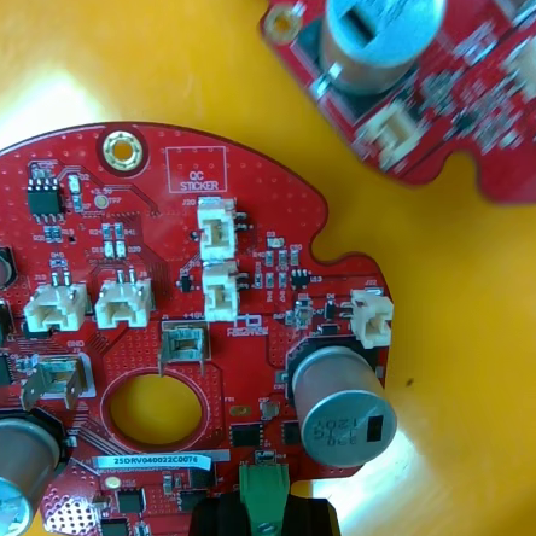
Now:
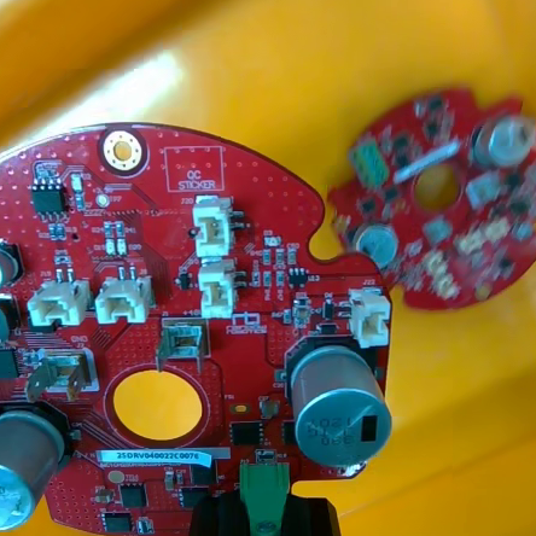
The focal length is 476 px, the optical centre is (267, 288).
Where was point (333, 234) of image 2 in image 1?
[274, 67]
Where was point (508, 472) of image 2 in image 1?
out of view
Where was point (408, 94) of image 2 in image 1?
out of view
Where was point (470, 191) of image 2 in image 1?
out of view
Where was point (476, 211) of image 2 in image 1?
out of view
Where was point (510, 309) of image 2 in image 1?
out of view
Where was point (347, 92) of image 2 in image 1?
out of view
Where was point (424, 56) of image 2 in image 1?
out of view
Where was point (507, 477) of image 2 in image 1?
out of view
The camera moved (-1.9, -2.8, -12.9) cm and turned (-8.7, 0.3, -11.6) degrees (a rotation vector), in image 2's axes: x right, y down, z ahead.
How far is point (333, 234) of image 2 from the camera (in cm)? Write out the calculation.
Match in image 1: (274, 67)
Lens distortion: small
Corrected for the turn = (274, 67) rotated by (8.7, -0.3, 11.6) degrees = (328, -21)
Disparity in y = -21 - 234 = -255 px
Pixels from centre = -21 - 288 = -309 px
Depth = (focal length × move down - pixels from centre × move ahead) / disparity = (476 × (-2.8) - (-309) × (-12.9)) / (-255) = (-1332.8 - 3986.1) / (-255) = -5318.9 / (-255) = 20.9 cm
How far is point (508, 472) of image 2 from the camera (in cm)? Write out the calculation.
Match in image 1: out of view, so can't triangulate
Estimated depth ≈ 25.6 cm
